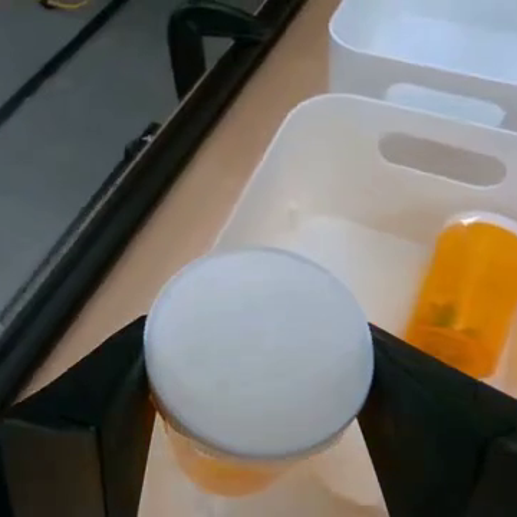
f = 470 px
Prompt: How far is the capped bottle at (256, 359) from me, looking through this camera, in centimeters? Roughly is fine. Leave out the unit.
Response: 9

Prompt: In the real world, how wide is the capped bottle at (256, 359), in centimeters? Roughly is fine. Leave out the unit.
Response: 4

